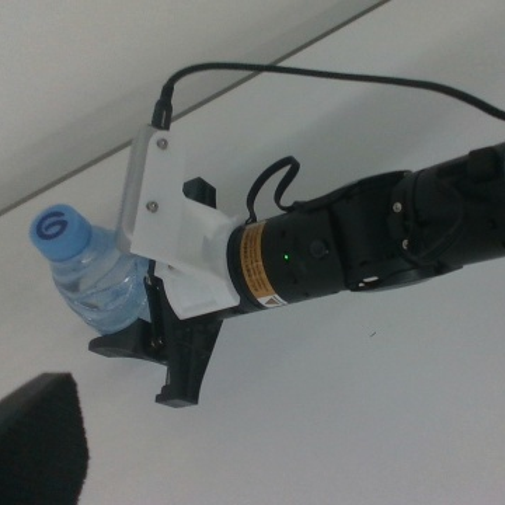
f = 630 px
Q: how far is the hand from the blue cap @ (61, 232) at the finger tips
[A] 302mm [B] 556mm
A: [A] 302mm
